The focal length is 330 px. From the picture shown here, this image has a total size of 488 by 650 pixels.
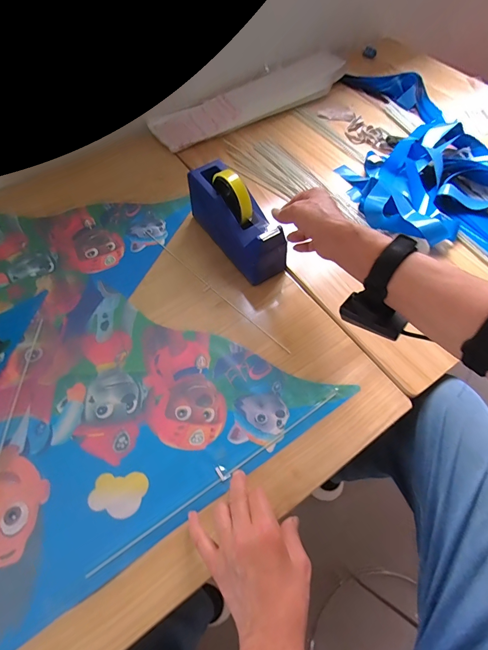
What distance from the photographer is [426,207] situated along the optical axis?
1.940ft

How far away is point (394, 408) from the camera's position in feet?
1.493

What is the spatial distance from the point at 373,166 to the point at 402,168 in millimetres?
56

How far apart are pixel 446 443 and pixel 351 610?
0.569m

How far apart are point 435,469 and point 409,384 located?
11.1 cm

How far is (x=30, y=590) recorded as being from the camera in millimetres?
360

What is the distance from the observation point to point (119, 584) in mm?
371

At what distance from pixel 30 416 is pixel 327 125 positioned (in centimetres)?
81.4

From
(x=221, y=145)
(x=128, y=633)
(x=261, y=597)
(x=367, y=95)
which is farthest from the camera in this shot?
(x=367, y=95)

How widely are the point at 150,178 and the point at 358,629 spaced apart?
3.461 feet

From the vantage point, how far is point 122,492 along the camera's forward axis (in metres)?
0.406

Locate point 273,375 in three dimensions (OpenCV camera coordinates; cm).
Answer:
(4.3, 7.2, 47.8)

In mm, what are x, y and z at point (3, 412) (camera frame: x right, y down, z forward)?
(-329, 119, 457)

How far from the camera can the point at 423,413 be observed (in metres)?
0.471

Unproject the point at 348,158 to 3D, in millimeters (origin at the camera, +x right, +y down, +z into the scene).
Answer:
(218, -347, 696)

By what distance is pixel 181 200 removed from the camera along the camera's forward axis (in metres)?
0.647

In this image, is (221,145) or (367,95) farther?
(367,95)

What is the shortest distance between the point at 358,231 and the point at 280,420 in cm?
25.5

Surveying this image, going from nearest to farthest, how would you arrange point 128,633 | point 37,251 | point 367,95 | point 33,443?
point 128,633 < point 33,443 < point 37,251 < point 367,95

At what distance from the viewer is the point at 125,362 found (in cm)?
48.8

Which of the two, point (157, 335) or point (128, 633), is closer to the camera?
point (128, 633)

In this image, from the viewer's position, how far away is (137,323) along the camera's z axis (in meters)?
0.519
